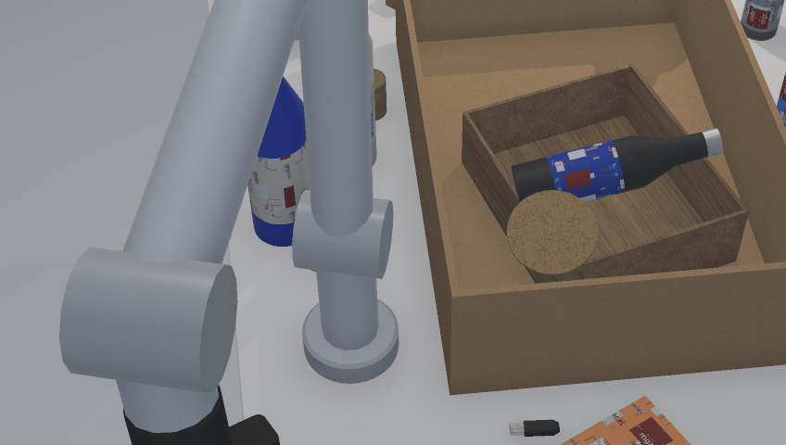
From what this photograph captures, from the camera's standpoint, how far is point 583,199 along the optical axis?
1.485m

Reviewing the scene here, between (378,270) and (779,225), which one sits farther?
(779,225)

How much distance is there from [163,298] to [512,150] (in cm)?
95.7

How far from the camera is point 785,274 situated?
1359 millimetres

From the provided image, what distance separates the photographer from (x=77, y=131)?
293.7cm

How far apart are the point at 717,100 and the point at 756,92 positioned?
15.3 cm

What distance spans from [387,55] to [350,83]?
2.165ft

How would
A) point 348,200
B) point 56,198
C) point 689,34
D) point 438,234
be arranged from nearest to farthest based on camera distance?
1. point 348,200
2. point 438,234
3. point 689,34
4. point 56,198

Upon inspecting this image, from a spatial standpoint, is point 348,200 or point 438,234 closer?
point 348,200

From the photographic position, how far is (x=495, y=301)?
4.415ft

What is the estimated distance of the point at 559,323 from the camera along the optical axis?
1.382m

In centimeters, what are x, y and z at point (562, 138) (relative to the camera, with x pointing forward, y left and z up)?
(171.7, -21.8, 10.8)

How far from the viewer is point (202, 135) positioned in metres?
0.870

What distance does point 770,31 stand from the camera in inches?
72.39

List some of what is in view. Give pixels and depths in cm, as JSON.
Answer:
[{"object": "plug", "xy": [535, 428], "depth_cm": 141.4}, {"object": "coaster", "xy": [552, 232], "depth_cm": 144.9}]

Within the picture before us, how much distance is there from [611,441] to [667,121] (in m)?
0.439

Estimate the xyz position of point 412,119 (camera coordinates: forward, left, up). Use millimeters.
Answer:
(1664, -25, 129)

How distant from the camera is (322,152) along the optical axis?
1.251 metres
